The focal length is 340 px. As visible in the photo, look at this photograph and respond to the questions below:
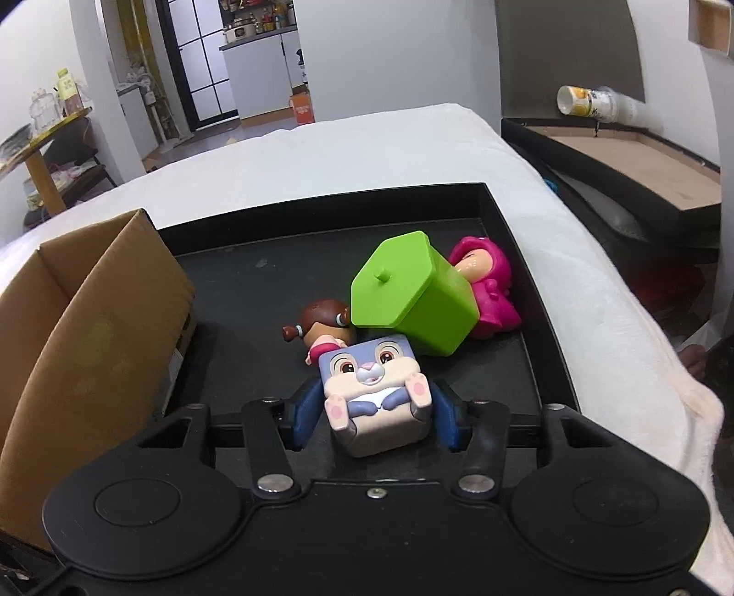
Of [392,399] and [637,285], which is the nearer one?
[392,399]

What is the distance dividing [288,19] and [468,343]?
296.1 centimetres

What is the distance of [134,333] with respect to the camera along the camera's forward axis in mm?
148

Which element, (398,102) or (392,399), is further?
(398,102)

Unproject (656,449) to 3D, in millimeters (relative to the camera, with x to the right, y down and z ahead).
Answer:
(145, 77, 122)

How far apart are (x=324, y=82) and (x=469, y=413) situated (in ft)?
5.213

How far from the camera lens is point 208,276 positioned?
27.1 cm

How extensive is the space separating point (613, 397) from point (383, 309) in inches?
5.33

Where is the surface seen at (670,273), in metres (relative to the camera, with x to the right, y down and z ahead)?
(0.451, -0.045, 0.387)

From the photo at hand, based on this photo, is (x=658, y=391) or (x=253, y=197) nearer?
(x=658, y=391)

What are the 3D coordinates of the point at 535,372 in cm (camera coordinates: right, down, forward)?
(8.8, 3.9, 17.5)

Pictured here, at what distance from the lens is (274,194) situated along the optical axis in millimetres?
375

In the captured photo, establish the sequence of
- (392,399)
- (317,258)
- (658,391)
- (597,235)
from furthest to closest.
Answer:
1. (597,235)
2. (317,258)
3. (658,391)
4. (392,399)

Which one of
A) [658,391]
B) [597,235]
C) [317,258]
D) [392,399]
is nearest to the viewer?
[392,399]

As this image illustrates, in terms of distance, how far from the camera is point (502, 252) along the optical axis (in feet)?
0.660

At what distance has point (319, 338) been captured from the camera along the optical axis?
182 millimetres

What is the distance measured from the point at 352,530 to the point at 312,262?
0.758 ft

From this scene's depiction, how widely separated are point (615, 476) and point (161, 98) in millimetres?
3546

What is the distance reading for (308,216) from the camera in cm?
27.8

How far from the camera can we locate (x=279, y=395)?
18.6 cm

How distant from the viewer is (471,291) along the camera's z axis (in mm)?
186

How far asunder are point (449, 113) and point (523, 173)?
259mm

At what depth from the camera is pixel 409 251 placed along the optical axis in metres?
0.165
